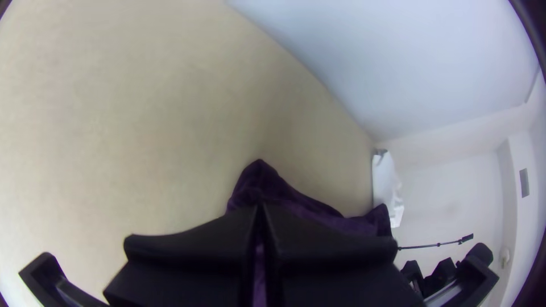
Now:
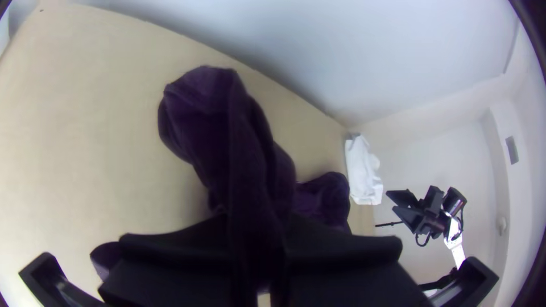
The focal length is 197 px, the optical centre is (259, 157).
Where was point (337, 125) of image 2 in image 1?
[366, 137]
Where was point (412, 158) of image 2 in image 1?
[426, 181]
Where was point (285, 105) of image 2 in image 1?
[322, 104]
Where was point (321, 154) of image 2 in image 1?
[352, 167]
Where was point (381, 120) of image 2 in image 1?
[403, 139]
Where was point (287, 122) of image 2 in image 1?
[323, 123]
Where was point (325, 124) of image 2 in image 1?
[356, 134]
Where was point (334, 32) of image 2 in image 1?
[374, 35]
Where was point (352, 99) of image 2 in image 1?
[379, 112]
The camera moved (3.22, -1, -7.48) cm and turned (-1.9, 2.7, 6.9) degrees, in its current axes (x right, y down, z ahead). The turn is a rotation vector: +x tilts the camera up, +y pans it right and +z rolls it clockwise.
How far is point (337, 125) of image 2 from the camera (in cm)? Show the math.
Same point in image 1: (366, 137)
Lens distortion: too large to triangulate
Depth ≈ 66.7 cm
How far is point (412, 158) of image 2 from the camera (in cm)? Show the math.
Same point in image 1: (426, 181)
Lens distortion: too large to triangulate
Depth ≈ 153.6 cm
